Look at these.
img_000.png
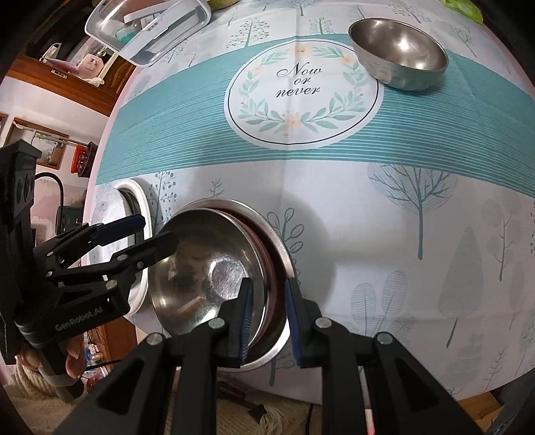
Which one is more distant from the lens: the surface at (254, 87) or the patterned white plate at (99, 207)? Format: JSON {"value": "patterned white plate at (99, 207)"}
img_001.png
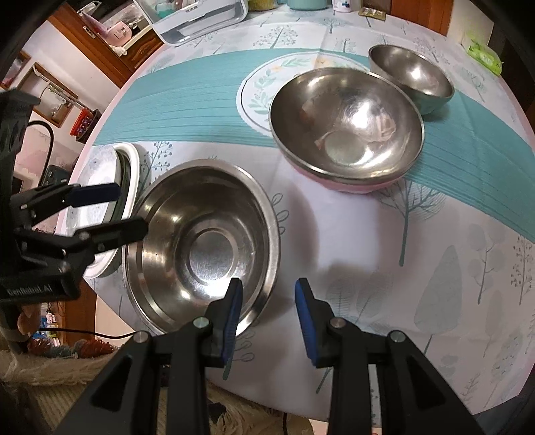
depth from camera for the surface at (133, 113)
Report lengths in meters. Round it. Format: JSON {"value_m": 0.30}
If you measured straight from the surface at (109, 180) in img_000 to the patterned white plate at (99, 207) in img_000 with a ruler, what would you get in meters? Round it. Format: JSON {"value_m": 0.09}
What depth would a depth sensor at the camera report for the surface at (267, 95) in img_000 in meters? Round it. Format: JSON {"value_m": 0.21}
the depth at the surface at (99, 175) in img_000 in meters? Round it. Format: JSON {"value_m": 0.37}
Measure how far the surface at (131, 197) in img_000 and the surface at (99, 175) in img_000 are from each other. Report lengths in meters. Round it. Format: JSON {"value_m": 0.25}
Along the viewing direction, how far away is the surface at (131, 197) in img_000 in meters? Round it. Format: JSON {"value_m": 0.26}
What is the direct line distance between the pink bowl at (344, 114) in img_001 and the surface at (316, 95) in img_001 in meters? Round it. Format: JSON {"value_m": 0.03}
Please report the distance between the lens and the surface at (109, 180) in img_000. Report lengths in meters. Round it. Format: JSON {"value_m": 0.33}
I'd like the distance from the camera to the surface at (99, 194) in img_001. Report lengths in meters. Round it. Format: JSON {"value_m": 0.14}
